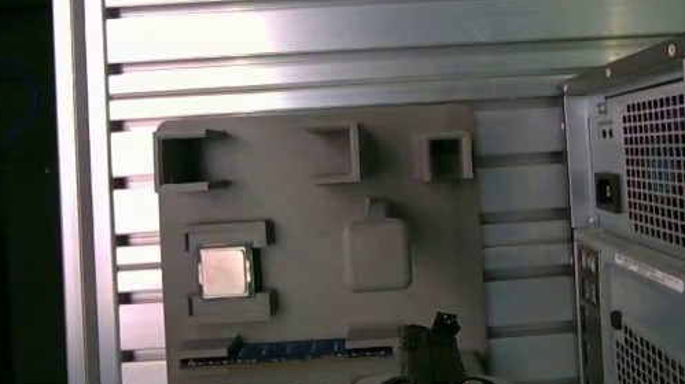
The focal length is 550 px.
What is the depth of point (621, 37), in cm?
38.8
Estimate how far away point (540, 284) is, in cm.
38.1
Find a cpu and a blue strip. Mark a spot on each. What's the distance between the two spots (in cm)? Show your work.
Cpu: at (224, 273), depth ≈ 35.8 cm
Blue strip: at (308, 350), depth ≈ 35.6 cm
Gap across the image ≈ 7.5 cm
Depth gap = 35.8 - 35.6 = 0.2 cm
Distance = sqrt(gap across the image^2 + depth gap^2) = sqrt(7.5^2 + 0.2^2) = 7.5 cm
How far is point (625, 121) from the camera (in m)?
0.32
